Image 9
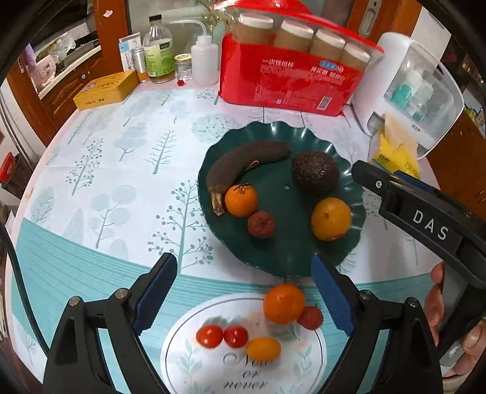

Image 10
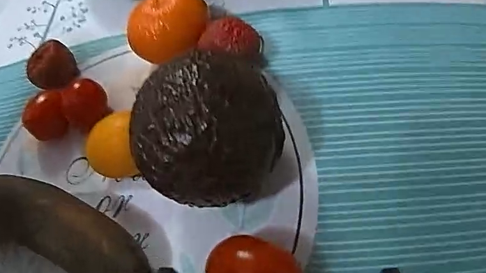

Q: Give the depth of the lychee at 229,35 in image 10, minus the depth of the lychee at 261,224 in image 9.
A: -27 mm
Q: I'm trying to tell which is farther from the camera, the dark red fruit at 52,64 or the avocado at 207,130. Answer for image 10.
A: The dark red fruit
